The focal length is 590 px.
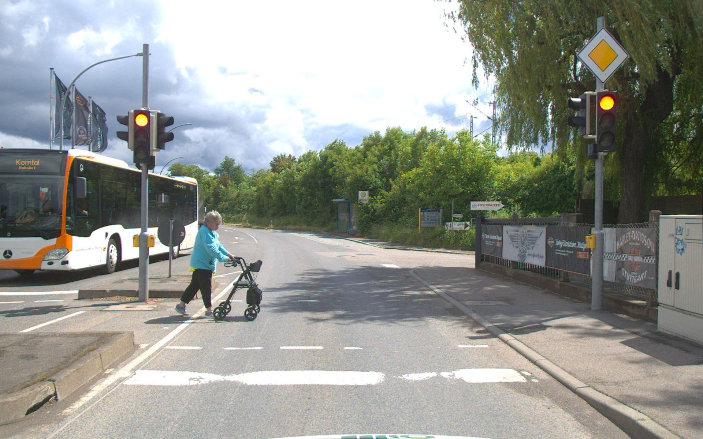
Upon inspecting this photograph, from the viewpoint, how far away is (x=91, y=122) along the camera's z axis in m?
32.5

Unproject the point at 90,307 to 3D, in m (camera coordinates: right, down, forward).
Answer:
(-4.34, 1.43, 9.64)

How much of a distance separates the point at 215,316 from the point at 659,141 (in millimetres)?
17416

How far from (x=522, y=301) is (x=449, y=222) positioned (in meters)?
24.6

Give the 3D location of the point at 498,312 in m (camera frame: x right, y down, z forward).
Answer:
(2.17, 1.42, 9.08)

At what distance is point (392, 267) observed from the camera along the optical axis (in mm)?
18685

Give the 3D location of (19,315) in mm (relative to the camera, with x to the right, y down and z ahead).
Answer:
(-5121, 1434, 8971)

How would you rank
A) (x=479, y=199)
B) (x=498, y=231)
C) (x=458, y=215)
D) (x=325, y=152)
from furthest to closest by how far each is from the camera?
(x=325, y=152) → (x=479, y=199) → (x=458, y=215) → (x=498, y=231)

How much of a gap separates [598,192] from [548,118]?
12.7 feet

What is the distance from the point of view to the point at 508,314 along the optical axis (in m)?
8.85

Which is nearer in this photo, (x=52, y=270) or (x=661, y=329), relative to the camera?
(x=661, y=329)

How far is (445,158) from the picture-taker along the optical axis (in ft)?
117

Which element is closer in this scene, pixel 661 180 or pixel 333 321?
pixel 333 321

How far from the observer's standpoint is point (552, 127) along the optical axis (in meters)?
19.5

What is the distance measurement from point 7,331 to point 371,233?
3767 cm

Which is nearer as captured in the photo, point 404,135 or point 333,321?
point 333,321

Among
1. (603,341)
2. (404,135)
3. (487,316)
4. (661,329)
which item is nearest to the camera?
(603,341)

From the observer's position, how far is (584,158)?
2016 cm

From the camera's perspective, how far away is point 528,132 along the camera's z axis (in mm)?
19423

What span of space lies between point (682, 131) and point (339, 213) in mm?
34689

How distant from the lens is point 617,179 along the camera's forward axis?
68.5 ft

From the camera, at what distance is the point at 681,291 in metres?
6.90

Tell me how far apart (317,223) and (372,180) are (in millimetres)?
20455
